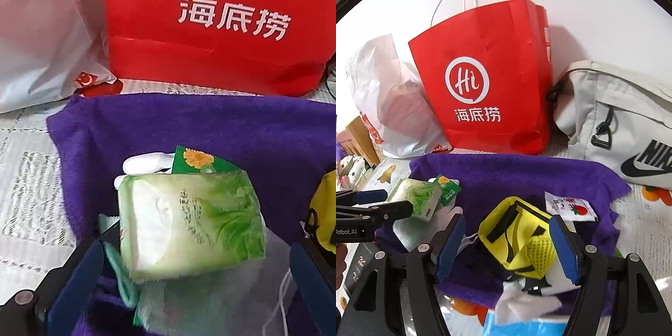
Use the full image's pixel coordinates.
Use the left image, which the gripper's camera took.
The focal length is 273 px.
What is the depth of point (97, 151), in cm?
19.3
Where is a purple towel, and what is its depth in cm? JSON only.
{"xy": [245, 136], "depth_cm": 24.6}
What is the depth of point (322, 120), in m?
0.258
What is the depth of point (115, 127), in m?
0.205
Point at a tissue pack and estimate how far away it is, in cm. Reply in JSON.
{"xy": [192, 222], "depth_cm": 13.4}
